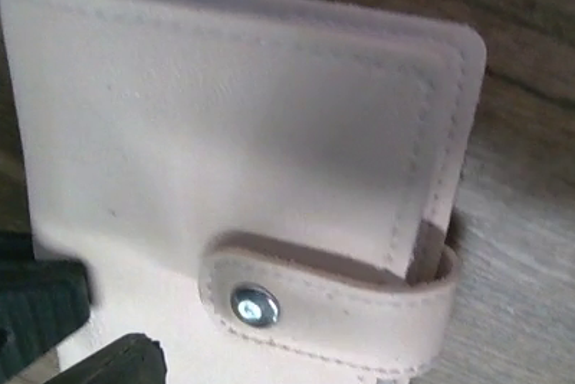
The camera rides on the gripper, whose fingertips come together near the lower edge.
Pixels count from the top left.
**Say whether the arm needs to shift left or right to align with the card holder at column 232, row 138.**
left

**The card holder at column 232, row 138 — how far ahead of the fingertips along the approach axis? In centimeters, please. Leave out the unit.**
1.3

